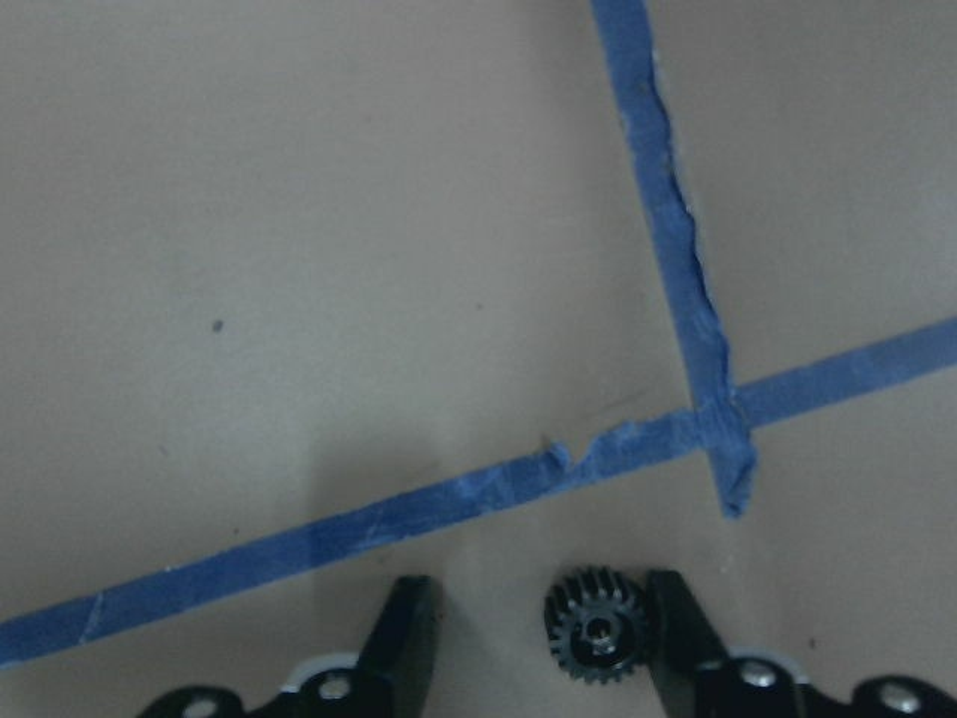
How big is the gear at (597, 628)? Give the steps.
Actual span ~ 2.3 cm
Edge pixels: (588, 568), (605, 681)
Span in pixels = sqrt((605 - 588)**2 + (681 - 568)**2) = 114 px
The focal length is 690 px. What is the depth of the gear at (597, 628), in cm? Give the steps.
Distance from the camera = focal length * actual span / span in pixels = 690 * 2.3 / 114 = 13.9 cm
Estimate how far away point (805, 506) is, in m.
0.150
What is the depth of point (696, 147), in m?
0.137
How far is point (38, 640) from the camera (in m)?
0.148
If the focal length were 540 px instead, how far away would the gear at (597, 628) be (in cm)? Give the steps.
Distance from the camera = focal length * actual span / span in pixels = 540 * 2.3 / 114 = 10.9 cm
